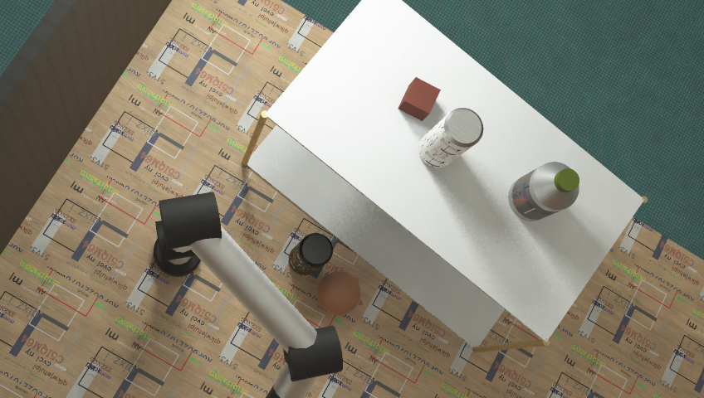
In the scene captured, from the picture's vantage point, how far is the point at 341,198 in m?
1.671

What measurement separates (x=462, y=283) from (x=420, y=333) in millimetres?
115

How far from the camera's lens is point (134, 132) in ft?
5.339

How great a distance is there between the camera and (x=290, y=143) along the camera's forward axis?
1.671 metres

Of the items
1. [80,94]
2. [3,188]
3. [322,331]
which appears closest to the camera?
[322,331]

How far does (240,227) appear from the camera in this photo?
1633 mm

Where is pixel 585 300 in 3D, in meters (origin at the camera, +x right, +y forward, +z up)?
(0.414, 1.731, -0.180)

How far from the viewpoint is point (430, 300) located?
1669 mm

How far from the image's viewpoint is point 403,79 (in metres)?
1.402

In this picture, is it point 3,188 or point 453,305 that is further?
point 453,305

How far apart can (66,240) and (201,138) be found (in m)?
0.277

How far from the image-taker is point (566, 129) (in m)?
2.546

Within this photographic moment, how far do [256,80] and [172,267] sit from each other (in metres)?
0.358

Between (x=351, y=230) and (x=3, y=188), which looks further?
(x=351, y=230)

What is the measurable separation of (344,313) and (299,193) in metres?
0.220

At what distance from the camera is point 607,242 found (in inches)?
55.82

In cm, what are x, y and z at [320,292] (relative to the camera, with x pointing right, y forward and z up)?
(-5.1, 158.8, -15.2)
